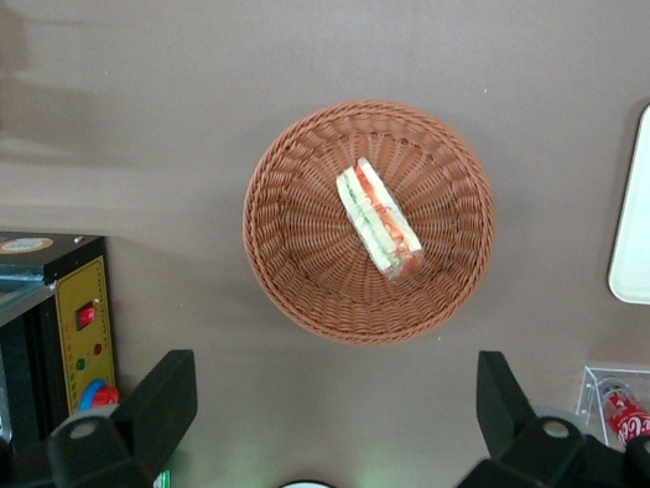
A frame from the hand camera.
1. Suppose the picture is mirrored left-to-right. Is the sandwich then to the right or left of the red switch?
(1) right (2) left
2
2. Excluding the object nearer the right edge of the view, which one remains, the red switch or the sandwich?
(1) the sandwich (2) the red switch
2
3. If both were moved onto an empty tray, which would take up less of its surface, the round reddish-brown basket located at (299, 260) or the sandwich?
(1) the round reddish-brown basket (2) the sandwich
2
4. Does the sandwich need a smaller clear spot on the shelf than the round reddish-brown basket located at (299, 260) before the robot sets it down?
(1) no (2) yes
2
